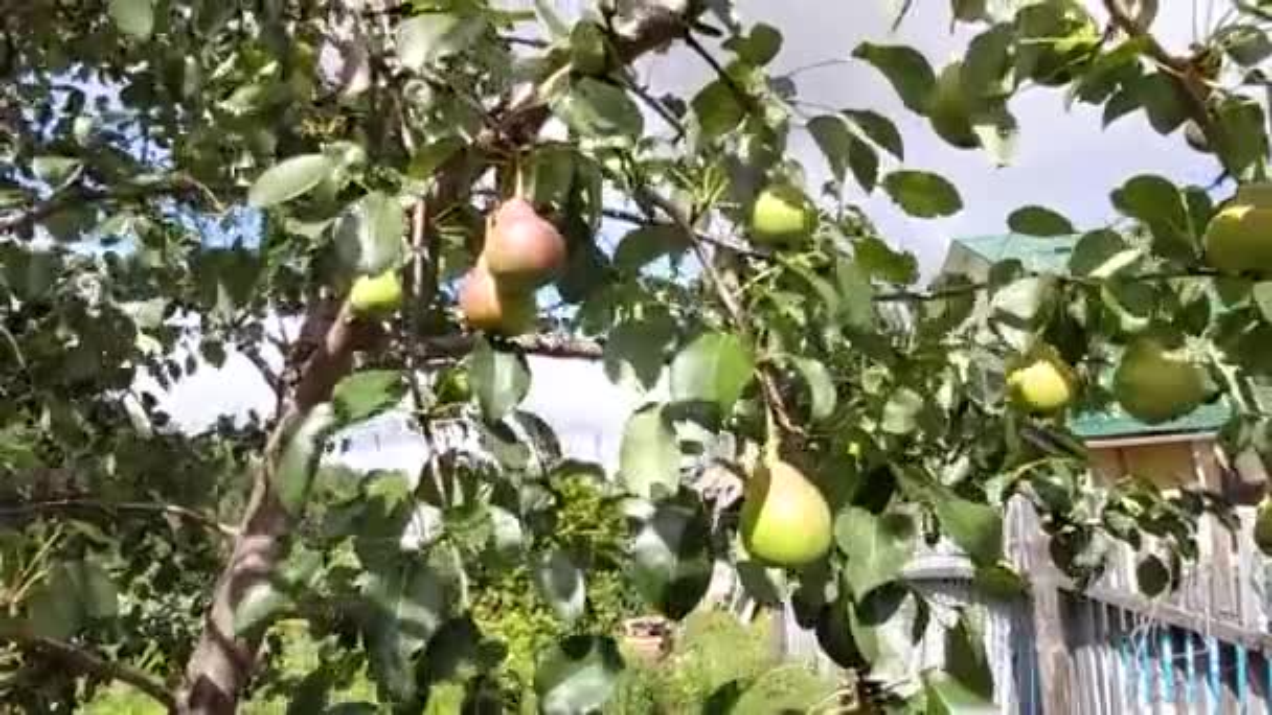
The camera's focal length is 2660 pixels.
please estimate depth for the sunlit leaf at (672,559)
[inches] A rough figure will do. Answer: 70 in or so.
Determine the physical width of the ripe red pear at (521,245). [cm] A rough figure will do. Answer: That'd be about 5 cm.
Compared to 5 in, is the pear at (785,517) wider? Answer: No.
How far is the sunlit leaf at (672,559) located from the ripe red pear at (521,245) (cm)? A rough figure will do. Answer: Around 24 cm.
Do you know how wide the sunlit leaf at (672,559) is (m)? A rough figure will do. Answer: Looks like 0.05 m.
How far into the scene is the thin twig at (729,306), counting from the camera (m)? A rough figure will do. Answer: Estimated at 1.80 m.
